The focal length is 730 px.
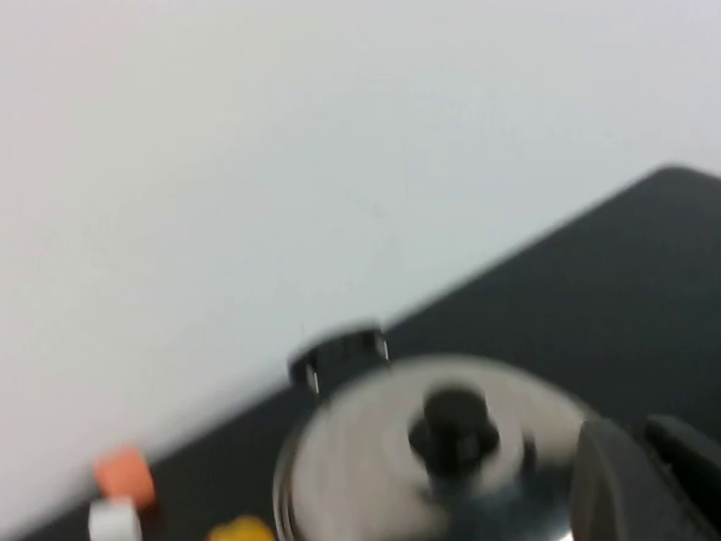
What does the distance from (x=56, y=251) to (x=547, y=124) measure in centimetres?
50.0

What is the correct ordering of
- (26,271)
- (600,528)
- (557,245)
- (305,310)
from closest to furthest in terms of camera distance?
1. (600,528)
2. (26,271)
3. (305,310)
4. (557,245)

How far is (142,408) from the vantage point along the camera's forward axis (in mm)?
639

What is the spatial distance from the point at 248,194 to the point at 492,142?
0.892 ft

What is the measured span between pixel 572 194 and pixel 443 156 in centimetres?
23.0

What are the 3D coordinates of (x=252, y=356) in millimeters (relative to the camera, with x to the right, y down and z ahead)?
(-103, 82, 688)

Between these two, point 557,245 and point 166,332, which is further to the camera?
point 557,245

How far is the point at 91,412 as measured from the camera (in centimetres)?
60.9

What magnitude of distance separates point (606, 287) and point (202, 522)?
489mm

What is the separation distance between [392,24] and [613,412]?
38.5cm

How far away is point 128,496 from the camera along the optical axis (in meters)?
0.610

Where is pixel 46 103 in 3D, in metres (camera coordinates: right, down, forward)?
(-0.198, -0.105, 0.463)

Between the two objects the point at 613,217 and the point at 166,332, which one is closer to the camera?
the point at 166,332

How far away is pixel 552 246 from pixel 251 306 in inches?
16.21

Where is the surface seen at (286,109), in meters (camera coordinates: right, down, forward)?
(-0.058, -0.126, 0.574)

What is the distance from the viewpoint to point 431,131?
2.222 feet

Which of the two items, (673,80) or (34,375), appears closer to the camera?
(34,375)

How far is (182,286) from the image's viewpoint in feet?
1.957

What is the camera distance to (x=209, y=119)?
1.766ft

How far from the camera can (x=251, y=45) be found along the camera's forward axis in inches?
20.85

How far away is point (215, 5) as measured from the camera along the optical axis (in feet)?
1.635

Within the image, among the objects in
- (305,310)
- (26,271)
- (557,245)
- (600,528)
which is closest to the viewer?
(600,528)

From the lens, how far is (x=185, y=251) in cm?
58.2
